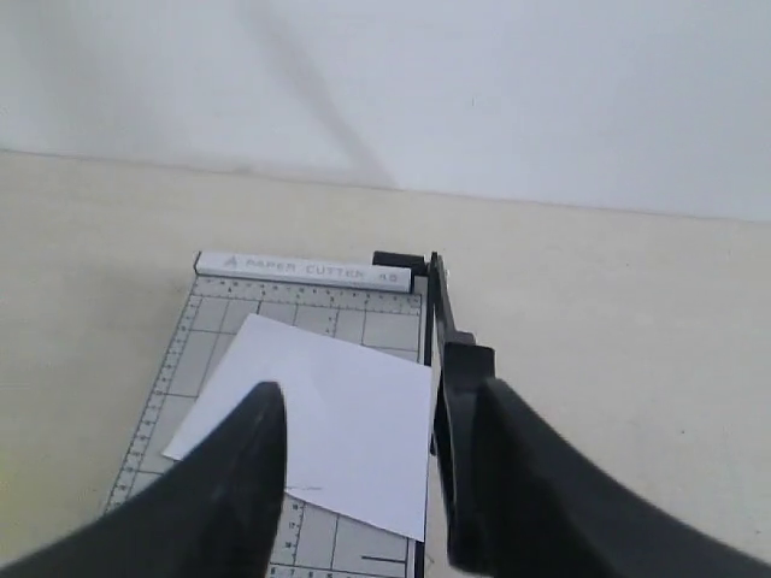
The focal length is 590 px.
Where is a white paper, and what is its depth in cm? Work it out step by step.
Position in the image: (357, 400)
Opposite edges: (294, 495), (345, 342)
Apparent size = sqrt((345 - 294)^2 + (495 - 342)^2) = 161 px
Actual size ≈ 10.7 cm
Distance = focal length * actual size / apparent size = 590 * 10.7 / 161 = 39.2 cm
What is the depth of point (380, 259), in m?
0.46
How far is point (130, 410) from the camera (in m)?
0.42
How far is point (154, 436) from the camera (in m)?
0.37
